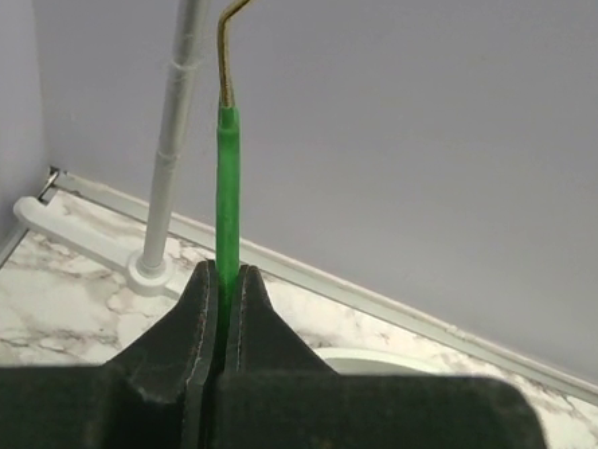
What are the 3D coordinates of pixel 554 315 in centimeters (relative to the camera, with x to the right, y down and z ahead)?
(32.7, 11.6, 70.6)

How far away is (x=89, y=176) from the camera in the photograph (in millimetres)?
729

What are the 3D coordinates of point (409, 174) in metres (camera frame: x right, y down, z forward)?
(0.120, -0.056, 0.588)

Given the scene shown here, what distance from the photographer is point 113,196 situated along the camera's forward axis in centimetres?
72.3

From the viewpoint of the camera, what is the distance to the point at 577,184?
54.7 cm

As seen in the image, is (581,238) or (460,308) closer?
(581,238)

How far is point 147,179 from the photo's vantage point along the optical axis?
0.702 metres

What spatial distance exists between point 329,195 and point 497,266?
223 mm

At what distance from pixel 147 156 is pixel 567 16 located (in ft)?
1.584

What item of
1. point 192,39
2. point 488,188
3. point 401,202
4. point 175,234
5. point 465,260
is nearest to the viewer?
point 192,39

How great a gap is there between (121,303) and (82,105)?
249 millimetres

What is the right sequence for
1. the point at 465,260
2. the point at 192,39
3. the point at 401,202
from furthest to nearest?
1. the point at 465,260
2. the point at 401,202
3. the point at 192,39

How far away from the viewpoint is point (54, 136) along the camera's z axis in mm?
683

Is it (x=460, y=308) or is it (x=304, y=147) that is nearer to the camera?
(x=304, y=147)

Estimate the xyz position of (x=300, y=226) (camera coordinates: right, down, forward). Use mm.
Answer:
(1, 2, 699)

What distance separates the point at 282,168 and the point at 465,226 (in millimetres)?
223

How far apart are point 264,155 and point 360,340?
27.9 centimetres

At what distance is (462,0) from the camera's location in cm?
43.5

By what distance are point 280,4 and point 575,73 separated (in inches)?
10.30

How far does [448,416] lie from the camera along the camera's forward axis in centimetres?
3.3

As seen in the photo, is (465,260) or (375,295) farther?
(375,295)

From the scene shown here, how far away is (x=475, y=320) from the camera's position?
2.482ft

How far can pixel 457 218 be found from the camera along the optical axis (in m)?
0.620
